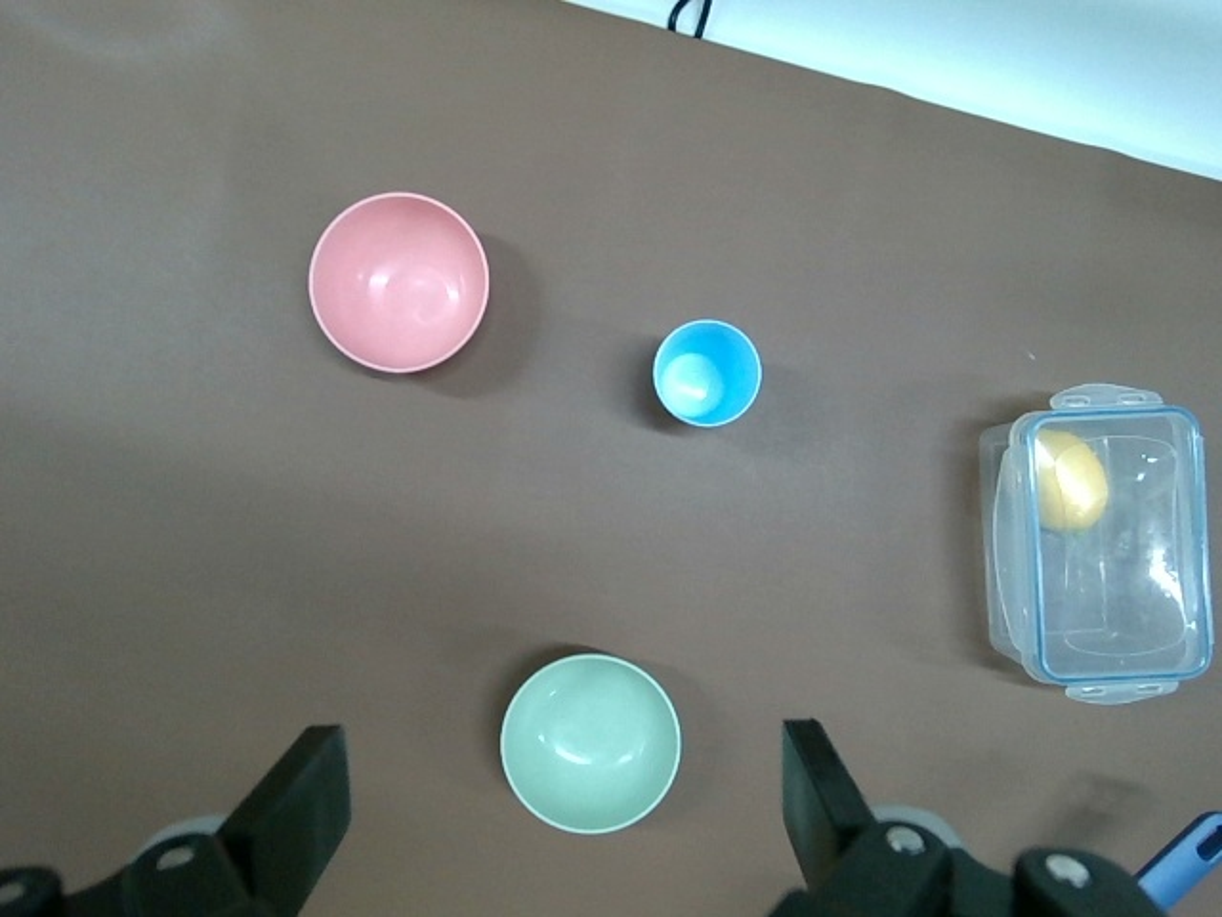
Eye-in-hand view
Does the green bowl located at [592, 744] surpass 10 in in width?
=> Nope.
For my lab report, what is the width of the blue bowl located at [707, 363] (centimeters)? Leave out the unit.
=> 8.2
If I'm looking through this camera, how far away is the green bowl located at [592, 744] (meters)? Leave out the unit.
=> 0.597
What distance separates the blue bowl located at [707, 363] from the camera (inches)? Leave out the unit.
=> 23.3
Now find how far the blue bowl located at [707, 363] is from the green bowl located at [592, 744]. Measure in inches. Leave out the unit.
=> 12.6
